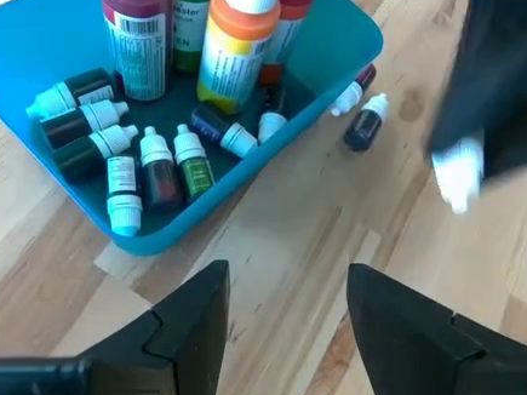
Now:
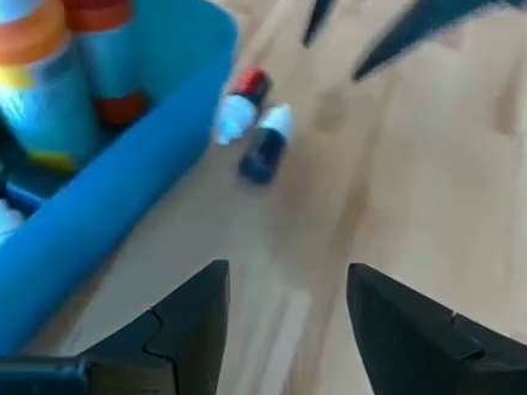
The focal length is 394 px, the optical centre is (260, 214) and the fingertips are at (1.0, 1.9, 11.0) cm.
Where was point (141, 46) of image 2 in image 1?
[301, 33]
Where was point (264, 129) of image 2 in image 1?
[368, 110]
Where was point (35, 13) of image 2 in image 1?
[270, 9]
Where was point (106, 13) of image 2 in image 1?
[298, 10]
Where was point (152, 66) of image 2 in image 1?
[301, 45]
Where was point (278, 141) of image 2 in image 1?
[376, 122]
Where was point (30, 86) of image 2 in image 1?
[244, 54]
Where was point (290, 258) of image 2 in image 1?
[369, 207]
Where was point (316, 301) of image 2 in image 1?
[383, 241]
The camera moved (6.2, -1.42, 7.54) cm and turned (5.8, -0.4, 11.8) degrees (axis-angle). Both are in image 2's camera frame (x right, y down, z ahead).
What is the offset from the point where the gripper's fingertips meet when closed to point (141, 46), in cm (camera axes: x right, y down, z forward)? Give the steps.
In image 1: (301, 33)
Lens distortion: small
Without the rotation = (301, 33) rotated by (-5.8, 0.4, -11.8) degrees = (270, 74)
Shift in x = 270 − 141 = 129 px
Pixels from centre = 270 − 260 = 10 px
Depth = (focal length × move right − pixels from centre × move ahead) / shift = (394 × 6.2 − 10 × 7.54) / 129 = (2442.8 − 75.4) / 129 = 2367.4 / 129 = 18.4 cm
Right of the camera = (x − centre x) × depth / focal length = (141 − 260) × 18.4 / 394 = -5.6 cm
Down from the camera = (y − centre y) × depth / focal length = (46 − 214) × 18.4 / 394 = -7.8 cm
Offset = (right, down, depth) − fingertips = (-5.6, -7.8, 18.4) − (1.0, 1.9, 11.0) = (-6.6, -9.7, 7.4) cm
Is that point where the fingertips would close? no
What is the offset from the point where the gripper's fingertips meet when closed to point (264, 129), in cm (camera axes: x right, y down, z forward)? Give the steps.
In image 1: (368, 110)
Lens distortion: small
Without the rotation = (368, 110) rotated by (-5.8, 0.4, -11.8) degrees = (349, 132)
Shift in x = 349 − 264 = 85 px
Pixels from centre = 349 − 260 = 89 px
Depth = (focal length × move right − pixels from centre × move ahead) / shift = (394 × 6.2 − 89 × 7.54) / 85 = (2442.8 − 671.06) / 85 = 1771.74 / 85 = 20.8 cm
Right of the camera = (x − centre x) × depth / focal length = (264 − 260) × 20.8 / 394 = 0.2 cm
Down from the camera = (y − centre y) × depth / focal length = (129 − 214) × 20.8 / 394 = -4.5 cm
Offset = (right, down, depth) − fingertips = (0.2, -4.5, 20.8) − (1.0, 1.9, 11.0) = (-0.8, -6.4, 9.8) cm
Is that point where the fingertips would close? no
